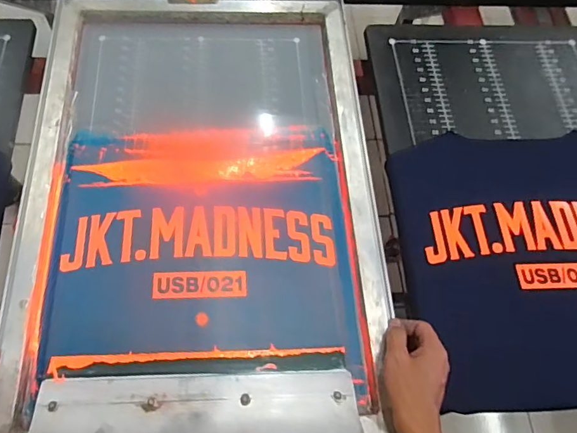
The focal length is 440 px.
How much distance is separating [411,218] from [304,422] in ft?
0.996

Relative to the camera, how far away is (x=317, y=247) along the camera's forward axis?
1.969ft

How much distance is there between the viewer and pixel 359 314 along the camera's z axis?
1.870 feet

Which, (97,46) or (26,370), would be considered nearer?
(26,370)

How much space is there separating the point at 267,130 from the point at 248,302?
0.253 meters

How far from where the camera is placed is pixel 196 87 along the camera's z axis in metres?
0.666

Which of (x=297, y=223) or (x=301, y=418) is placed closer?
(x=301, y=418)

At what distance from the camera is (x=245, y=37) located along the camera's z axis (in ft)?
2.323

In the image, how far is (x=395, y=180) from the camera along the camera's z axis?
660 mm

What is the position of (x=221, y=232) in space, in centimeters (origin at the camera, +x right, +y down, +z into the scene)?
(-9.1, 2.1, 59.0)

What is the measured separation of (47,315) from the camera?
0.524 meters

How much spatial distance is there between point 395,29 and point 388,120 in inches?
7.17

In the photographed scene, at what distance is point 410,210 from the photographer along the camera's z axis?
2.096ft

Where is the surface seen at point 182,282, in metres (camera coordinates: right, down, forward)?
(-0.136, 0.084, 0.560)

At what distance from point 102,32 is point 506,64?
666 mm

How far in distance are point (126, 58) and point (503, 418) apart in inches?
52.48

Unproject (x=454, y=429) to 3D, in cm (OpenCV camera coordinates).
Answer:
(44.6, 57.8, 128.9)

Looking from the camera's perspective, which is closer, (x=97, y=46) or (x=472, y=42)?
(x=97, y=46)

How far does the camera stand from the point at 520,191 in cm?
67.0

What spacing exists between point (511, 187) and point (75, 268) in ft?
2.022

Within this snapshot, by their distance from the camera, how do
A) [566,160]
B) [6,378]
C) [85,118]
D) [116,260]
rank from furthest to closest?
1. [566,160]
2. [85,118]
3. [116,260]
4. [6,378]

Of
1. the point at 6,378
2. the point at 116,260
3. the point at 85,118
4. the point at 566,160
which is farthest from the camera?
the point at 566,160

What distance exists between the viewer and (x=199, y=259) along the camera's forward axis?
57.5 cm
